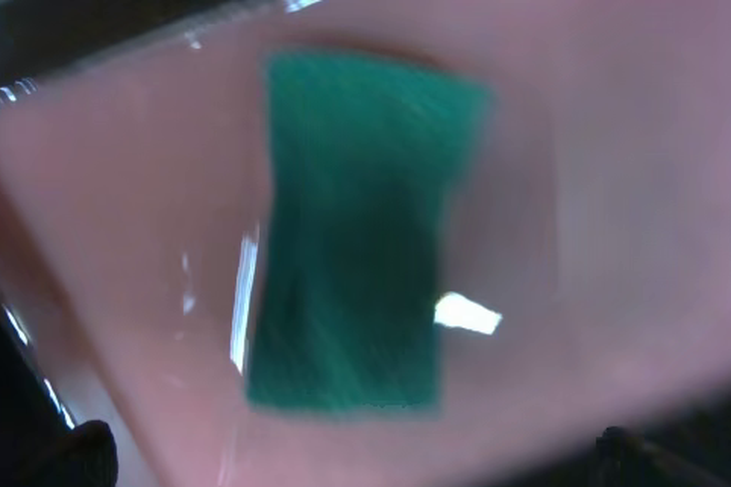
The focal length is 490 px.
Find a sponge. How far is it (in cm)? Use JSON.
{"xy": [375, 119], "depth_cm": 13.8}
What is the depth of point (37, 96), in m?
0.13
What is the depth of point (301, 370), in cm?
15.6
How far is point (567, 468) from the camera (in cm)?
17.6
